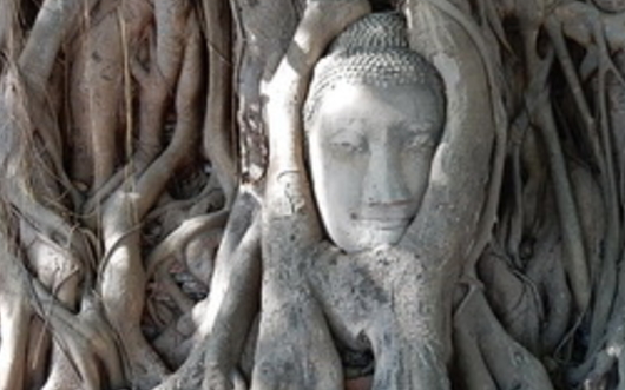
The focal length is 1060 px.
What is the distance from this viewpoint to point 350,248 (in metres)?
4.06

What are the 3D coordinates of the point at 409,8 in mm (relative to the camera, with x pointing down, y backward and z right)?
(-716, -4080, 374)

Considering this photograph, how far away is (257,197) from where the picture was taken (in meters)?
4.31

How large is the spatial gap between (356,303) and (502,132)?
875mm

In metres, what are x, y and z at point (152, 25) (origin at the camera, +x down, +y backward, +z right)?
(-0.75, -4.71, -0.70)

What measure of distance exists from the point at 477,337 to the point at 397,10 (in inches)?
52.4

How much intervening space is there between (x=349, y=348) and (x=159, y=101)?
144 cm

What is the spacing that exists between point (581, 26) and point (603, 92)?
286 mm

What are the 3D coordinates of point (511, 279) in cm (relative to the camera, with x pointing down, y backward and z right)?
(34, -423, 80)

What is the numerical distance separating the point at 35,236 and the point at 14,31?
2.95 ft

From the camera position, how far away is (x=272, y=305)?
404 centimetres

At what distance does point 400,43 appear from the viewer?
13.5 ft

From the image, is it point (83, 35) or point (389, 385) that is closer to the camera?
point (389, 385)

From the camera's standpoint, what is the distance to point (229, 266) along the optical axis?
4343mm

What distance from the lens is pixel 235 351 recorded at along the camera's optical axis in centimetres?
417

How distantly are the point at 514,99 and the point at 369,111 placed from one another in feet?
2.44

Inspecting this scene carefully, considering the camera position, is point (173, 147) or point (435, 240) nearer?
point (435, 240)

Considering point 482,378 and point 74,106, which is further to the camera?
point 74,106

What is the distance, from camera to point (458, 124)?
396cm

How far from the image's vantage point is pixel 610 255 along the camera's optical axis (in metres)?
4.25

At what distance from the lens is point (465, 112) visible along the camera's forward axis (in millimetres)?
3965
